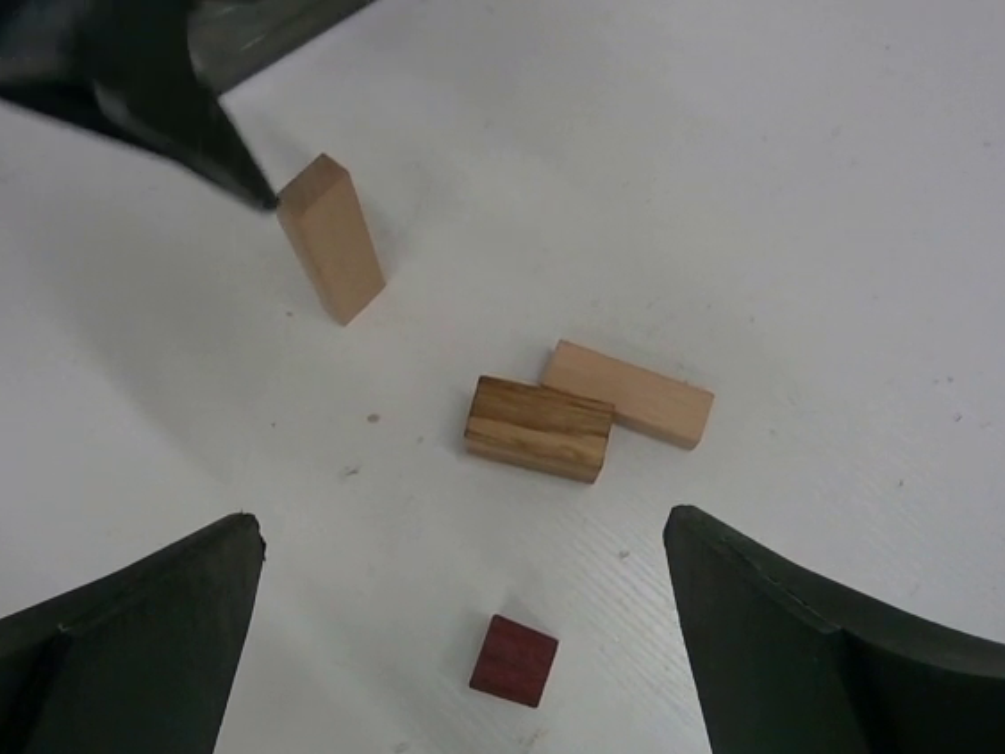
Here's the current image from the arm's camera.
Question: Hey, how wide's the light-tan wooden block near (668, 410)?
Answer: A grasp on the light-tan wooden block near (668, 410) requires a jaw opening of about 2.6 centimeters.

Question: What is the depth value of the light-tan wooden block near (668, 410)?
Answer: In this image, the depth of the light-tan wooden block near (668, 410) is roughly 31.2 centimeters.

